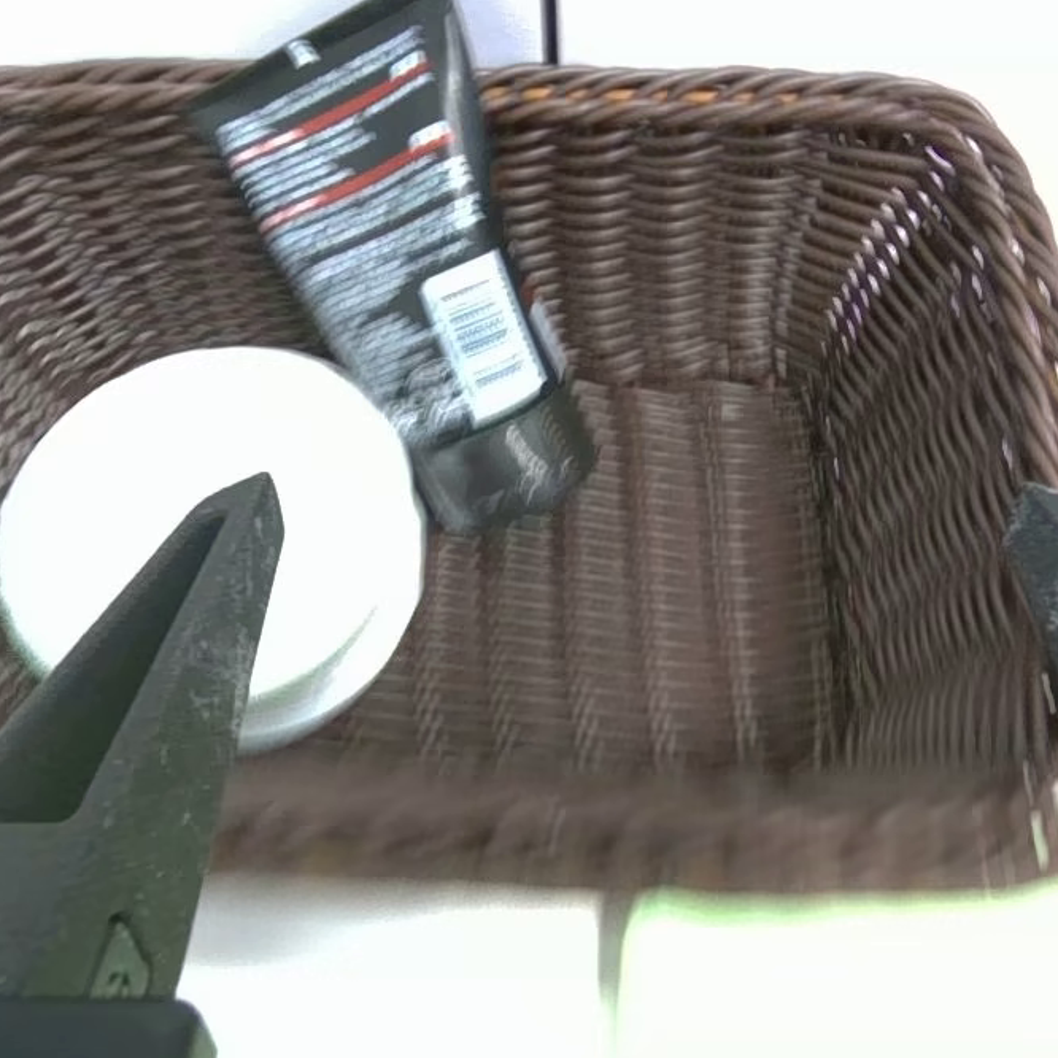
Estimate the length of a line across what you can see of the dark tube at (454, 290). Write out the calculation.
True size ≈ 13.5 cm
Opposite edges: (309, 31), (568, 492)
Apparent size = √((568 − 309)² + (492 − 31)²) = 529 px
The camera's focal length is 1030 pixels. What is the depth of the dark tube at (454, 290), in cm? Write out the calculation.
Depth = focal length × true size ÷ apparent size = 1030 × 13.5 ÷ 529 = 26.3 cm
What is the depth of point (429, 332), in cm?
26.5
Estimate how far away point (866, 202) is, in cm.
27.6
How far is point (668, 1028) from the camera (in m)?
0.25
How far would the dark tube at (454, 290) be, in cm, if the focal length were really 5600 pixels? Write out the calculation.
Depth = focal length × true size ÷ apparent size = 5600 × 13.5 ÷ 529 = 142.9 cm
